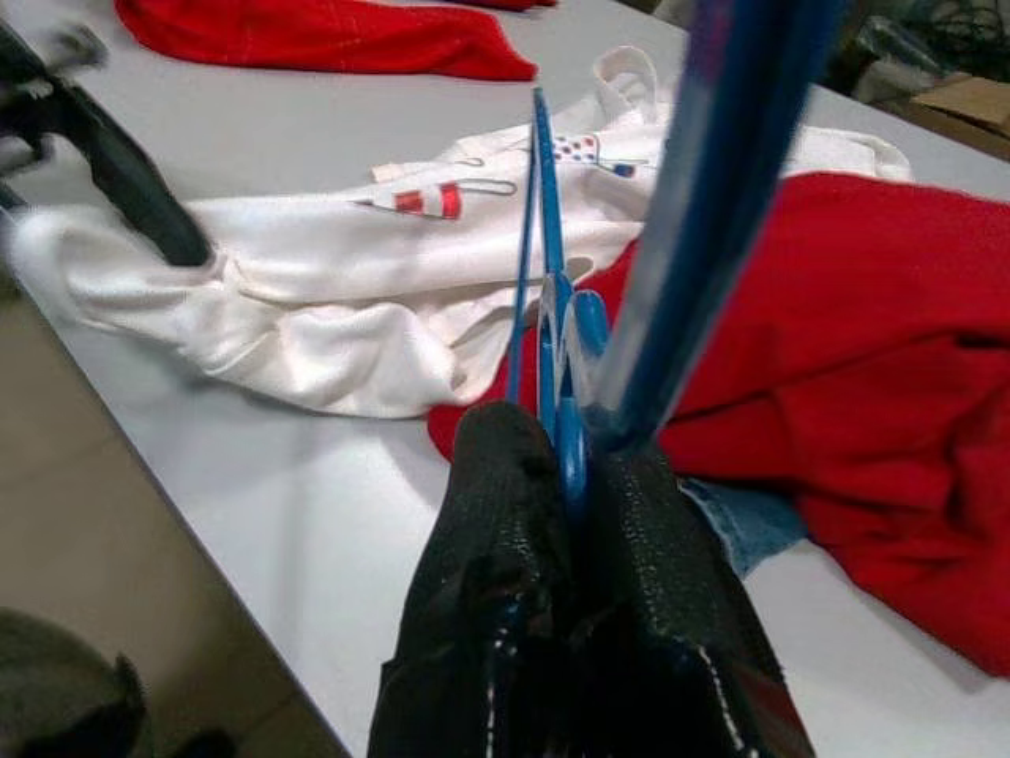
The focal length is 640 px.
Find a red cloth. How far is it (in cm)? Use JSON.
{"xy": [317, 35], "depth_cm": 53.1}
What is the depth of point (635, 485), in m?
0.068
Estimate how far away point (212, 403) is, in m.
0.275
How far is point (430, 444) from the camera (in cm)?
27.6
